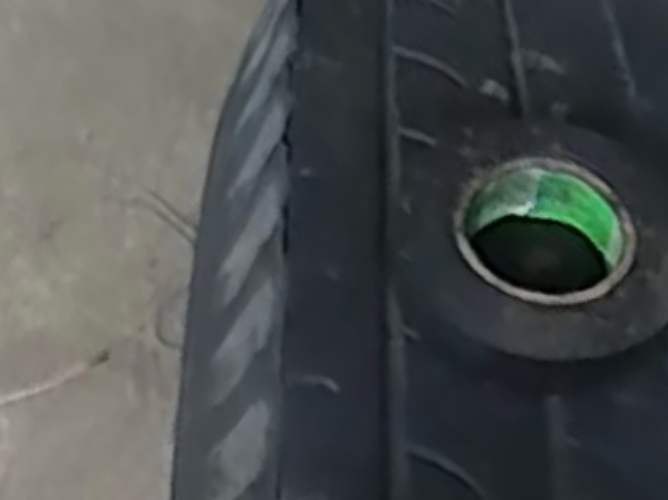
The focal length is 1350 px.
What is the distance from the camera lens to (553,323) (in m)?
0.274

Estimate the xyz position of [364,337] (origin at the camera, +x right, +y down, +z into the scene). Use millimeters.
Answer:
(7, 19, 294)

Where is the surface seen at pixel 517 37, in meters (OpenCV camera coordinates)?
(0.049, -0.057, 0.361)

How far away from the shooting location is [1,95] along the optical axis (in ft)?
7.209

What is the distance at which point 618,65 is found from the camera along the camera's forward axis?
0.351 metres

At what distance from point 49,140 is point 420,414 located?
2.006m

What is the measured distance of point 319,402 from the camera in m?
0.286

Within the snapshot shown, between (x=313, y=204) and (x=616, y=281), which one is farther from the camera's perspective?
(x=313, y=204)

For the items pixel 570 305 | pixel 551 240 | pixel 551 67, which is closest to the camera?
pixel 570 305

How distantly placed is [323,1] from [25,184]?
1.785 m

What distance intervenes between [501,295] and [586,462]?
38 mm

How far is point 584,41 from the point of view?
360 mm

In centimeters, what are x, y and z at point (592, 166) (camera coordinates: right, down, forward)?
(5.7, -1.9, 29.9)

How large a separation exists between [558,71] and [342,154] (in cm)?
6.4

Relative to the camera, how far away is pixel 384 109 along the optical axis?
0.337m

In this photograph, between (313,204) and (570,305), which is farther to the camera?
(313,204)

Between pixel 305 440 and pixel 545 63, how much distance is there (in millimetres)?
128

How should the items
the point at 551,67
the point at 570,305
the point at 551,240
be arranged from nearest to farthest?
the point at 570,305, the point at 551,240, the point at 551,67

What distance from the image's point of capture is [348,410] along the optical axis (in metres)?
0.284

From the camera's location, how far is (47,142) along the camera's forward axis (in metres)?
2.208

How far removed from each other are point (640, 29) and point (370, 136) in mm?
89

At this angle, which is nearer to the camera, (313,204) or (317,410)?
(317,410)

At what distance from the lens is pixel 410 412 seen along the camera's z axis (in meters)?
0.282
